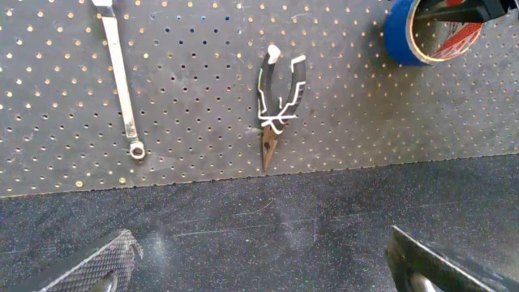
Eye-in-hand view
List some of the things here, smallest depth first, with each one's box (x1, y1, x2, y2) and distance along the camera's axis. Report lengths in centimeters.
1. gray perforated board: [0, 0, 519, 196], 30.0 cm
2. blue tape roll: [384, 0, 434, 66], 30.8 cm
3. silver wrench: [92, 0, 146, 159], 31.7 cm
4. black white pliers: [257, 45, 306, 171], 31.9 cm

